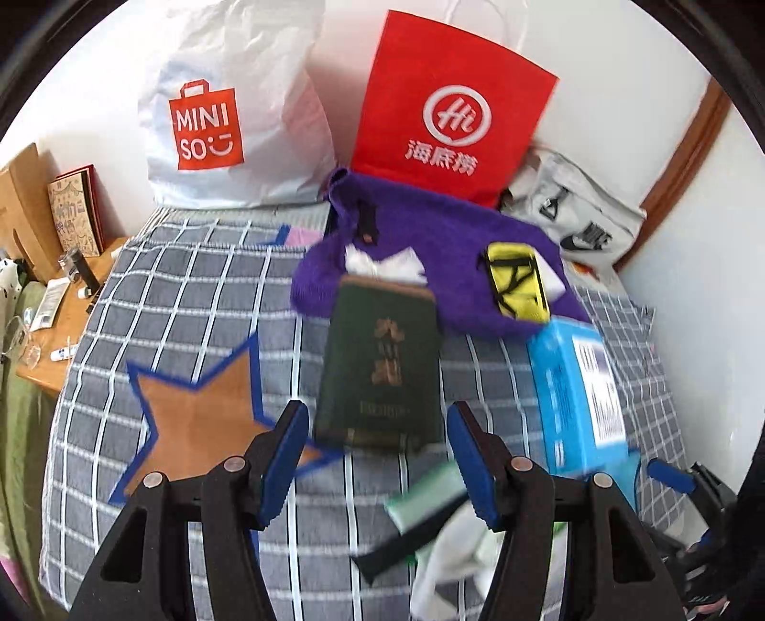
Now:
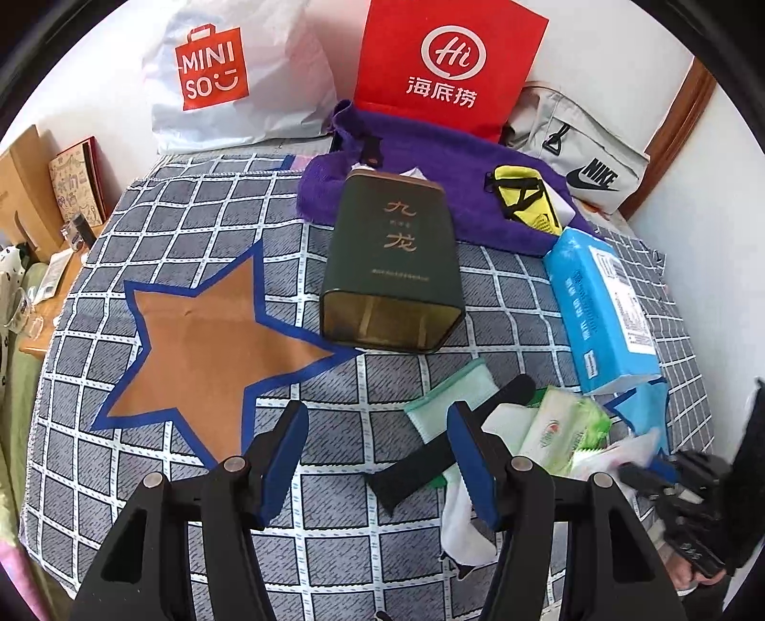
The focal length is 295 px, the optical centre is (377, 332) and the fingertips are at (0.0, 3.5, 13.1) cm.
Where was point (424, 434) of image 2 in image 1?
[400, 526]
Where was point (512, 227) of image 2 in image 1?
[499, 320]
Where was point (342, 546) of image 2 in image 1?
[330, 606]
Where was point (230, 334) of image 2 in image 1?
[230, 432]
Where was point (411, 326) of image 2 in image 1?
[394, 433]
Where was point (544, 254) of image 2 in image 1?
[529, 340]
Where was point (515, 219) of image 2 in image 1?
[504, 305]
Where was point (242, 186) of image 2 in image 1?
[237, 262]
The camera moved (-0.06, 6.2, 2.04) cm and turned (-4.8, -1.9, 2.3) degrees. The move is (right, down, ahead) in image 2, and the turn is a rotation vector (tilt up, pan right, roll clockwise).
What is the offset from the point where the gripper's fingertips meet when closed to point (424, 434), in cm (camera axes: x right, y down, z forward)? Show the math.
Match in image 1: (400, 526)
Lens distortion: too large to triangulate
Depth ≈ 17.3 cm
Right of the camera ≈ 2.9 cm
Down from the camera ≈ 6.3 cm
Offset = (right, down, depth) − fingertips = (2.9, 6.3, 17.3) − (0.0, 3.5, 13.1) = (2.9, 2.8, 4.2) cm
Is that point where the fingertips would close? no
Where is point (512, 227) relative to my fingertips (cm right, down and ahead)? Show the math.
Match in image 1: (499, 320)
Lens distortion: too large to triangulate
Depth ≈ 24.9 cm
Right of the camera ≈ 12.9 cm
Down from the camera ≈ -10.1 cm
Offset = (right, down, depth) − fingertips = (12.9, -10.1, 24.9) − (0.0, 3.5, 13.1) = (12.9, -13.6, 11.8) cm
Is that point where the fingertips would close? no
